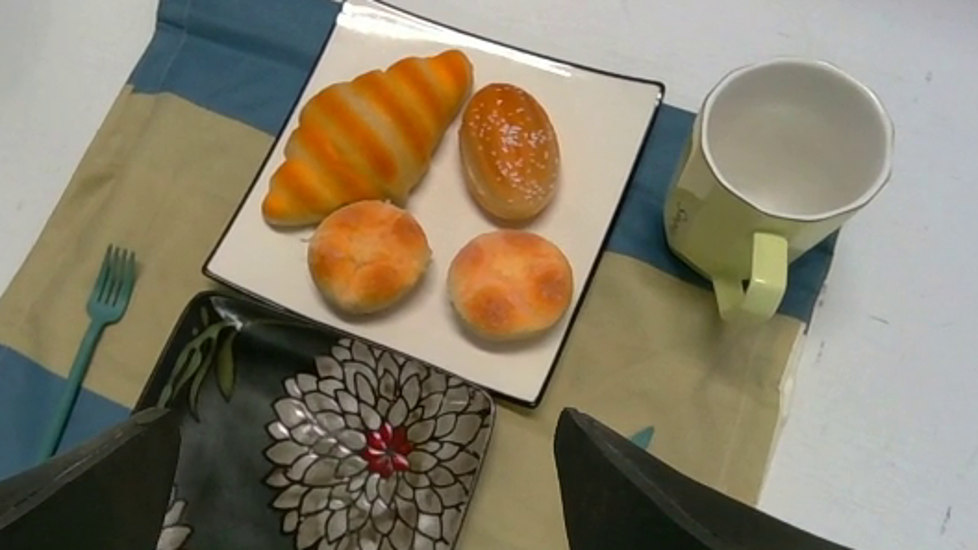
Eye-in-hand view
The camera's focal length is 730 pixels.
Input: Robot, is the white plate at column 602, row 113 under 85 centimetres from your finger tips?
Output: yes
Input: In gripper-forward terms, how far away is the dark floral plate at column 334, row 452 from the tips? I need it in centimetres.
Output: 13.1
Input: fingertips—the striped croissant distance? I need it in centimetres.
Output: 29.4
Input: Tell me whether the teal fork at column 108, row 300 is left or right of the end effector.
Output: left
